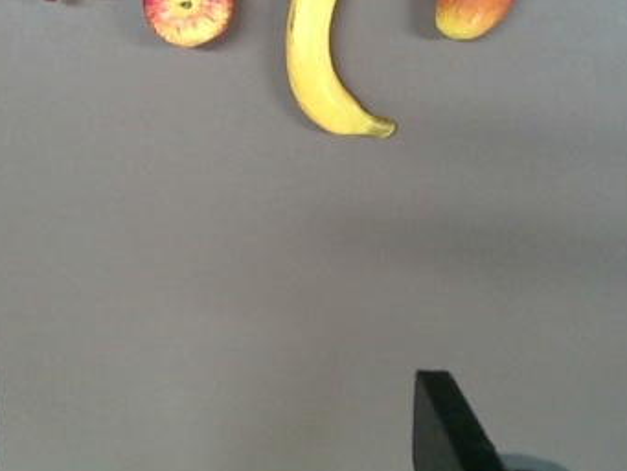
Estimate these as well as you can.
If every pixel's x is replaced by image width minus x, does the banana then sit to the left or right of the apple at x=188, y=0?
left
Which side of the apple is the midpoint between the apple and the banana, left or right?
right
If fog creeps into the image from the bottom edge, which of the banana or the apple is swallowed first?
the banana
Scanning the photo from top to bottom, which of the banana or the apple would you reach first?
the apple
